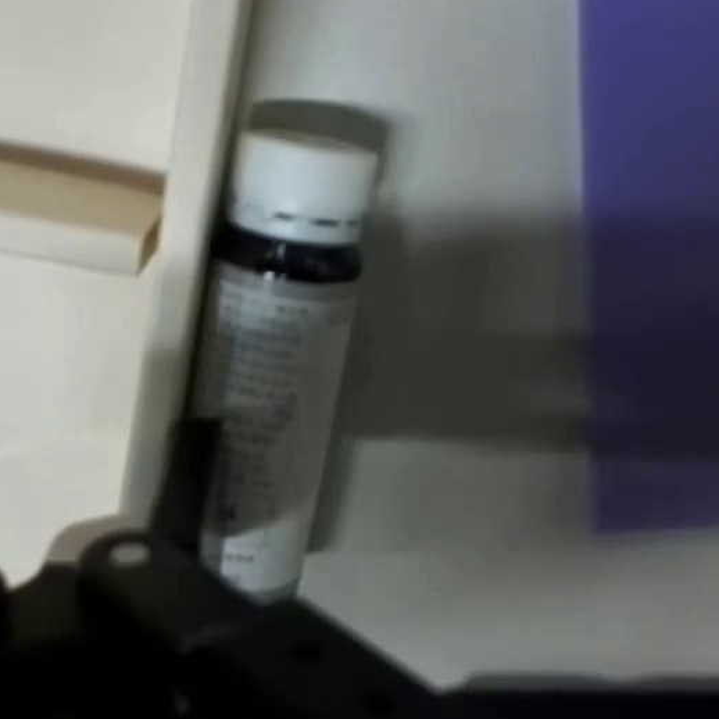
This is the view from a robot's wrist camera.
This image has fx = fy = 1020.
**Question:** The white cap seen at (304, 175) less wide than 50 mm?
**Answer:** yes

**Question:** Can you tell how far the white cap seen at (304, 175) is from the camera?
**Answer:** 5.9 in

